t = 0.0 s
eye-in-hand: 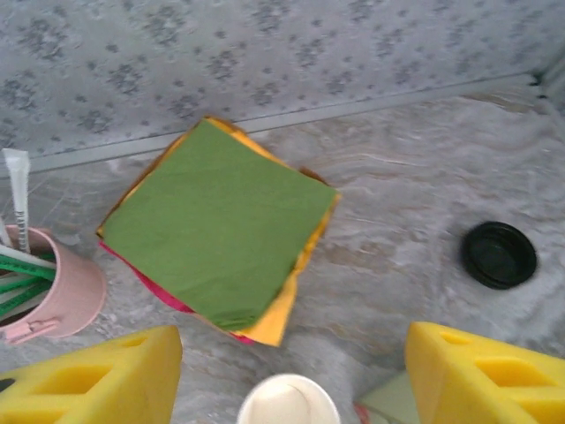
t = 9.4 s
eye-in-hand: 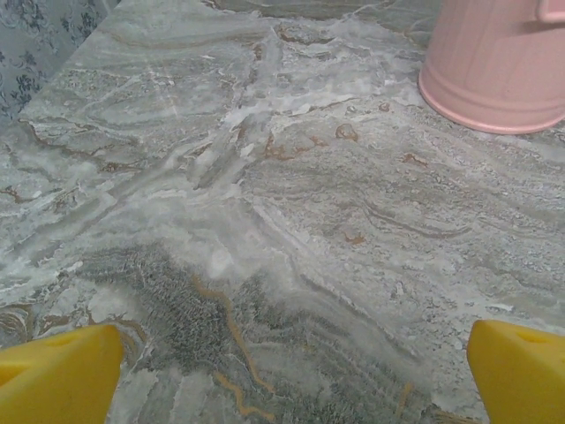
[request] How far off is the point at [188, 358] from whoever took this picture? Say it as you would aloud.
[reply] fourteen centimetres
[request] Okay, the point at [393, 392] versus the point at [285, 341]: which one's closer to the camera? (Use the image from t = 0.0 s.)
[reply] the point at [393, 392]
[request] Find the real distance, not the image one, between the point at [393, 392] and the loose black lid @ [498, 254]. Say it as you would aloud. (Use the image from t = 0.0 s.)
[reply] twenty-four centimetres
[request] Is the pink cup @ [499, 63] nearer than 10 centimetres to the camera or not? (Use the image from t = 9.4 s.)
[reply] no
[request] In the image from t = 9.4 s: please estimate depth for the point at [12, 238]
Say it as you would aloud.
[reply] eighteen centimetres
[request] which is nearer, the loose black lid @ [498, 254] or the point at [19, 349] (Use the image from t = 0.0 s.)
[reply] the point at [19, 349]
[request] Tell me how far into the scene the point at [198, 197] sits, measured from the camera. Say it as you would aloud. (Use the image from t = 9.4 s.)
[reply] nineteen centimetres
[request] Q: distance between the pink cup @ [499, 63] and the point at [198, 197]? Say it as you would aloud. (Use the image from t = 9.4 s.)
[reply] seventeen centimetres
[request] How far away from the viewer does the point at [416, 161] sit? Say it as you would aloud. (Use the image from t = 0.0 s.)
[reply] fifty-three centimetres
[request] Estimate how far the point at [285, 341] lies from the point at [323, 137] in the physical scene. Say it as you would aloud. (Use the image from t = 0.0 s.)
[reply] thirty centimetres
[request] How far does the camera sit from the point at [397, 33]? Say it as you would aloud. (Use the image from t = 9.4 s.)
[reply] twenty-seven centimetres
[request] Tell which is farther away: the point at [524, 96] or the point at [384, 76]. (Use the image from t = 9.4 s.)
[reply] the point at [384, 76]
